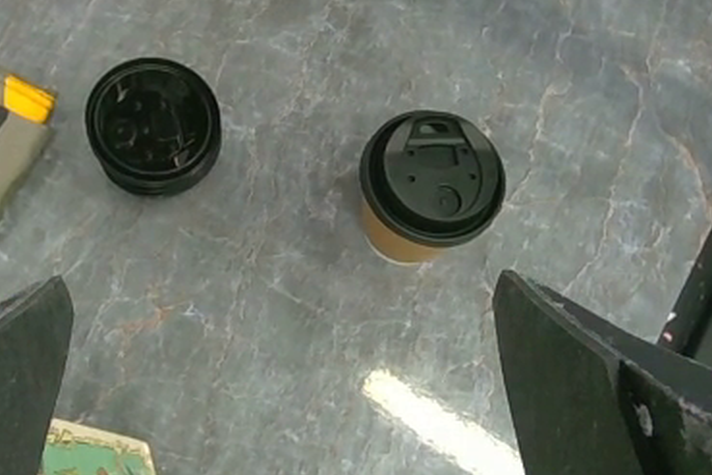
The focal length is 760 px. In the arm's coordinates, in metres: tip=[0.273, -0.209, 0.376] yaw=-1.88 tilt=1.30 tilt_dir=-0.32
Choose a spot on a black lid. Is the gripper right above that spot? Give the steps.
Black lid: pixel (151, 111)
Where the gripper would land: (263, 461)
Error right in the picture ≈ -0.079 m
Error up in the picture ≈ 0.226 m
Picture right, in the arm's axes = (cos(yaw), sin(yaw)) = (cos(-1.88), sin(-1.88)) = (-0.304, -0.953)
Picture up, in the arm's axes = (-sin(yaw), cos(yaw)) = (0.953, -0.304)
Move = error right · picture right + error up · picture up = -0.079 · (-0.304, -0.953) + 0.226 · (0.953, -0.304) = (0.239, 0.007) m
New position = tip + move = (0.273, -0.209) + (0.239, 0.007) = (0.512, -0.202) m
Length of the move = √(0.239² + 0.007²) = 0.239 m
Lined up (within 0.02 m)? 0.239 ≥ 0.02, so no
